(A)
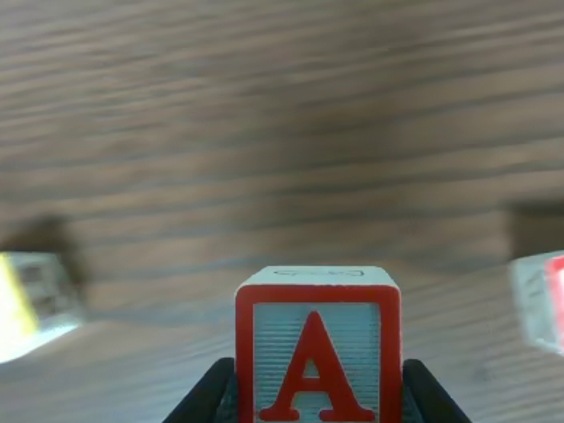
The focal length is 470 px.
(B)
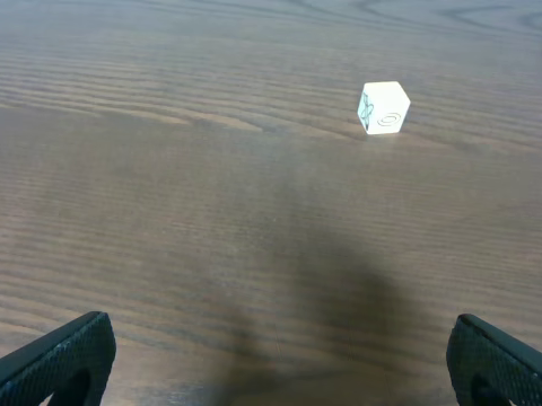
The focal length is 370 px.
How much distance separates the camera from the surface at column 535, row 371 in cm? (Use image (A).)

16 centimetres

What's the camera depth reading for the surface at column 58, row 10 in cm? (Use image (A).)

20 centimetres

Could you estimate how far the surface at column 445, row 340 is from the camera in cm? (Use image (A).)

17 centimetres

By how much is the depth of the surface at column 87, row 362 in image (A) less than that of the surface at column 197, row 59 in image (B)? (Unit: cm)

19 centimetres

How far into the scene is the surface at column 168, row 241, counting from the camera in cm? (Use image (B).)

24 centimetres

